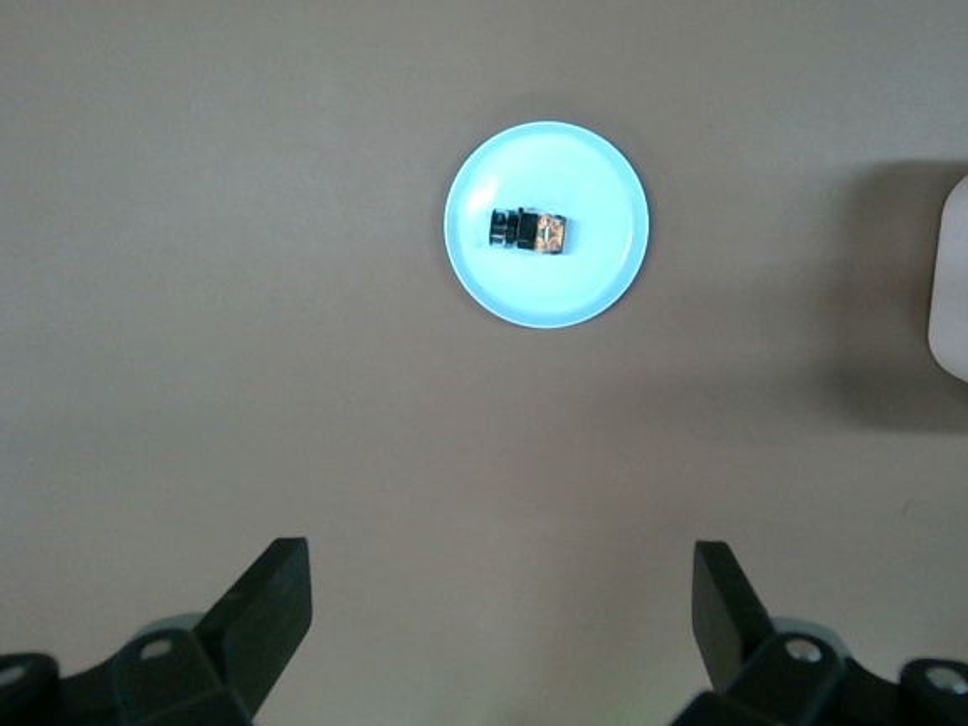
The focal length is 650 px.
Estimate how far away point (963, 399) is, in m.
0.627
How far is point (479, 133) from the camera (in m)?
0.600
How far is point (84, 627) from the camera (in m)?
0.687
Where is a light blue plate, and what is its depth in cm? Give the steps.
Pixel: (550, 167)
Edges: (547, 121), (547, 326)
Apparent size = 326 - 121 = 205 px
True size ≈ 18.6 cm
Distance from the camera = focal length × true size / apparent size = 650 × 18.6 / 205 = 59.0 cm
